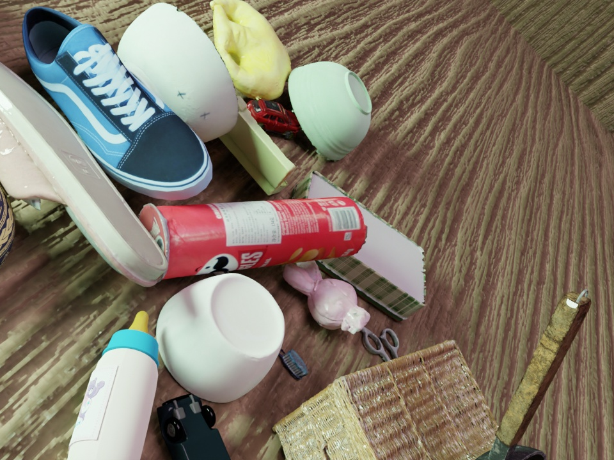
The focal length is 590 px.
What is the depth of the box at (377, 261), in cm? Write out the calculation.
Opposite edges: (290, 196), (425, 295)
Physical size across the line of sight ≈ 21.4 cm
Apparent size = sqrt((425 - 290)^2 + (295 - 196)^2) = 167 px
Depth = focal length * physical size / apparent size = 590 * 21.4 / 167 = 75.6 cm
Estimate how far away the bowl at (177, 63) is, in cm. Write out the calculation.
Opposite edges: (133, 21), (237, 121)
Physical size across the line of sight ≈ 15.4 cm
Apparent size = sqrt((237 - 133)^2 + (121 - 21)^2) = 144 px
Depth = focal length * physical size / apparent size = 590 * 15.4 / 144 = 63.1 cm
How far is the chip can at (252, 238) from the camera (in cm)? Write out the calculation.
Opposite edges: (154, 241), (366, 232)
Physical size across the line of sight ≈ 21.5 cm
Apparent size = sqrt((366 - 154)^2 + (241 - 232)^2) = 212 px
Depth = focal length * physical size / apparent size = 590 * 21.5 / 212 = 59.8 cm
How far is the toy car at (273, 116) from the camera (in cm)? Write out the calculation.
Opposite edges: (248, 101), (296, 133)
Physical size across the line of sight ≈ 8.0 cm
Apparent size = sqrt((296 - 248)^2 + (133 - 101)^2) = 58 px
Depth = focal length * physical size / apparent size = 590 * 8.0 / 58 = 81.4 cm
